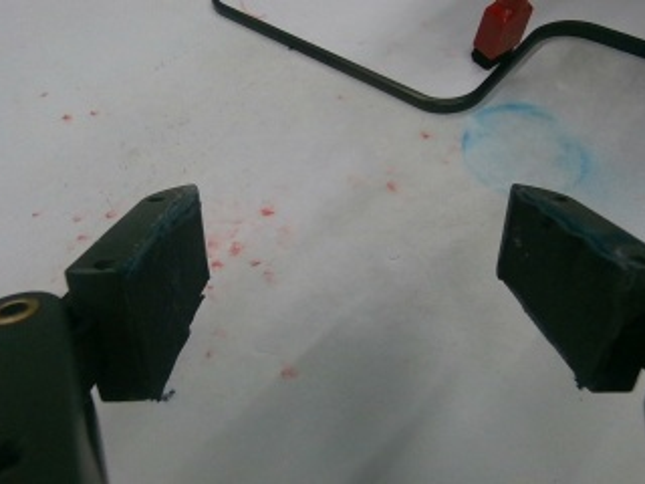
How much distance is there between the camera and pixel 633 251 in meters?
0.07

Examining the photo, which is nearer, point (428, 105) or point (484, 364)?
point (484, 364)

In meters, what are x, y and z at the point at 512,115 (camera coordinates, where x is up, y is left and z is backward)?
(0.050, -0.075, -0.171)

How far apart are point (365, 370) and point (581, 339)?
0.06 m

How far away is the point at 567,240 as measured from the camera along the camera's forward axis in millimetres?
81

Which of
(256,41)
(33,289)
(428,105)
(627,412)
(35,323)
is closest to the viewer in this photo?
(35,323)

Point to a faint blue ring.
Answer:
[525,146]

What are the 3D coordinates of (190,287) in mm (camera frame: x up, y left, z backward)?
(-10, 29, -96)

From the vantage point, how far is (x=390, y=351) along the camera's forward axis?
0.12 metres

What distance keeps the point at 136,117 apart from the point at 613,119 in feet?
0.64

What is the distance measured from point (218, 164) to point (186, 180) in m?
0.01

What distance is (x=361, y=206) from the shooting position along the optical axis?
6.04 inches

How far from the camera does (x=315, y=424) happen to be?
116 millimetres

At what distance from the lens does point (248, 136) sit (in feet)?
0.58

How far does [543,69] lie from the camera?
18.4 cm

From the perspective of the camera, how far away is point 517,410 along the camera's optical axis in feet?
0.37

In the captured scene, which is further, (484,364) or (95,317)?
(484,364)

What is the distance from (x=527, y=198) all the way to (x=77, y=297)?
90mm
